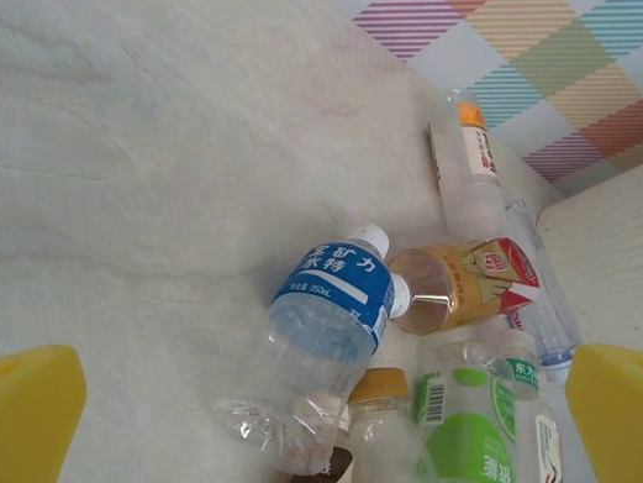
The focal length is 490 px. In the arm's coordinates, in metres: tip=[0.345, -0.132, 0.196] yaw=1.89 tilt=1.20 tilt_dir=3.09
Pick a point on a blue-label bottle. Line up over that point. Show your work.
Blue-label bottle: at (328, 323)
Going straight down, the gripper lands at: (38, 448)
Offset right in the picture ≈ 0.111 m
Offset up in the picture ≈ 0.064 m
Picture right, in the arm's axes = (cos(yaw), sin(yaw)) = (cos(1.89), sin(1.89)) = (-0.314, 0.949)
Picture up, in the arm's axes = (-sin(yaw), cos(yaw)) = (-0.949, -0.314)
Move = offset right * picture right + offset up * picture up = 0.111 * (-0.314, 0.949) + 0.064 * (-0.949, -0.314) = (-0.096, 0.085) m
New position = tip + move = (0.345, -0.132) + (-0.096, 0.085) = (0.249, -0.047) m
Distance to move = sqrt((-0.096)^2 + 0.085^2) = 0.128 m
Lined up to begin with (within 0.02 m)? 0.128 >= 0.02, so no
